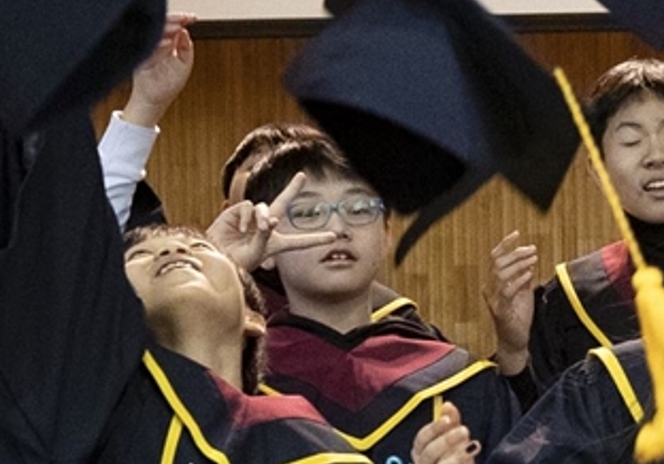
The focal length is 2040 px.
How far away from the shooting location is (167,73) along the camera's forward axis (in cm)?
319

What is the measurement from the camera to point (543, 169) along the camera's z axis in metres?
2.48

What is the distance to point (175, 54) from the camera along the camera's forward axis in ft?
10.4

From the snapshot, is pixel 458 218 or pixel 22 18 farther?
pixel 458 218

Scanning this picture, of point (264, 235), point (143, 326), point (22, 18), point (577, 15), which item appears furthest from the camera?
point (577, 15)

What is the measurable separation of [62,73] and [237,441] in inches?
28.4

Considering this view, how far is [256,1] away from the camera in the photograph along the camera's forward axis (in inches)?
196

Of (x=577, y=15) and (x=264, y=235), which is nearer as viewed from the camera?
(x=264, y=235)

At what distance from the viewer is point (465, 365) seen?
360cm

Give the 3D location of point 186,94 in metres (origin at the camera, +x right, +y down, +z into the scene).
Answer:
(-0.39, -0.37, 5.47)

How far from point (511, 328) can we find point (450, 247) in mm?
1919

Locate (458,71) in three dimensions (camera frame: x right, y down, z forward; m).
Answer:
(0.15, -0.19, 2.46)

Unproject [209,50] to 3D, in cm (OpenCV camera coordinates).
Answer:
(-32, -48, 540)

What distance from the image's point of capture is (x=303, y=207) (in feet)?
11.7

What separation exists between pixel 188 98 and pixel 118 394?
278 centimetres

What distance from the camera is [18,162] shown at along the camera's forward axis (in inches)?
105

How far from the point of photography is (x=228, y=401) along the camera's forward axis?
2875 millimetres

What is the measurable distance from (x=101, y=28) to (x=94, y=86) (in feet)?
0.31

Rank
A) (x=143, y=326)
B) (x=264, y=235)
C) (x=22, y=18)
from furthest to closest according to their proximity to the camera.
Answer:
(x=264, y=235) → (x=143, y=326) → (x=22, y=18)

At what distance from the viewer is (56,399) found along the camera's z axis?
2.72 m

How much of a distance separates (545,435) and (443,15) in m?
0.68

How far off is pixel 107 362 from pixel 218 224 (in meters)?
0.73
